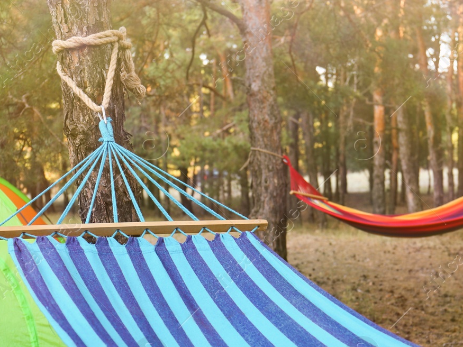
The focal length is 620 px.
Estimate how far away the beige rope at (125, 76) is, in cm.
189.4
